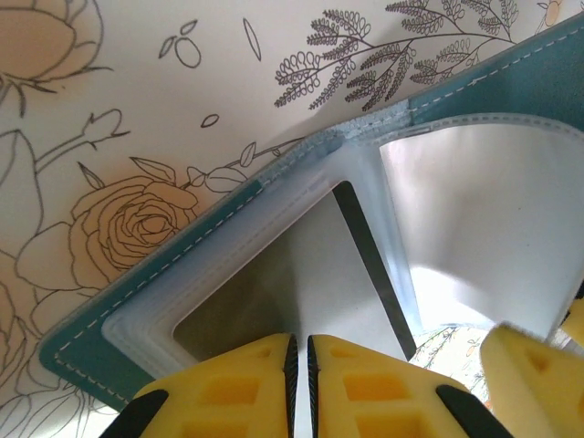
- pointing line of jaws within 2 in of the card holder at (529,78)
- no
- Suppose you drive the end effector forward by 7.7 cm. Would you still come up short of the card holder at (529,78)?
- no
